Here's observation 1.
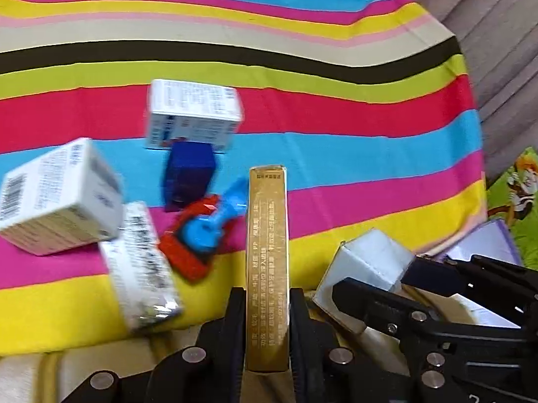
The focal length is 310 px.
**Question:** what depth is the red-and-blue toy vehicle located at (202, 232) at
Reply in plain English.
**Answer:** Depth: 165 mm.

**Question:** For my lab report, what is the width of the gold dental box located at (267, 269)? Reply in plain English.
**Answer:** The gold dental box located at (267, 269): about 15 mm.

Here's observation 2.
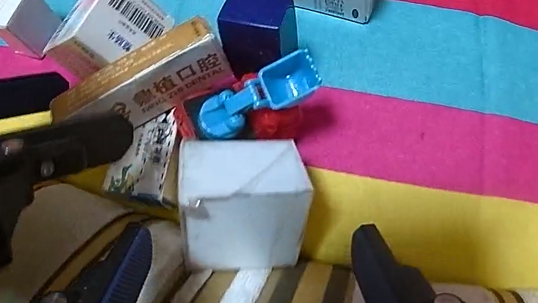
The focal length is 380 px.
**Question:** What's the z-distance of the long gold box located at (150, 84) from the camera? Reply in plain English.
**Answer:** The depth is 146 mm.

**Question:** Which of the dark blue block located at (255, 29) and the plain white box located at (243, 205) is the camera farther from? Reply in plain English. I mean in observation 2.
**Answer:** The dark blue block is the farther one.

